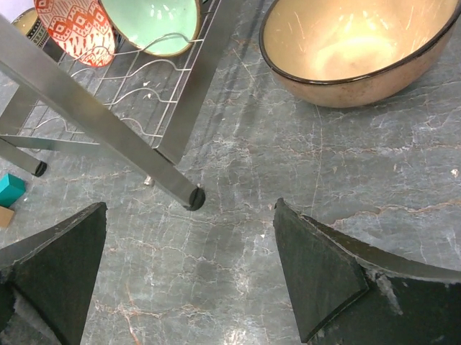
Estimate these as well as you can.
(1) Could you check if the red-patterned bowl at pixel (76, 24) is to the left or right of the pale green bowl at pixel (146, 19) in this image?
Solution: left
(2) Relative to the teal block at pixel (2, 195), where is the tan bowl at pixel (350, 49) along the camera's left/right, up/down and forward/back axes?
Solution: right: 39 cm, up: 14 cm, back: 15 cm
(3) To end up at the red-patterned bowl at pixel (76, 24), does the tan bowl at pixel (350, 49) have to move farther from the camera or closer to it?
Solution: farther
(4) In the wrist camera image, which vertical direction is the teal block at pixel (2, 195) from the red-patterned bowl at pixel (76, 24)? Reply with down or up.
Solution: down
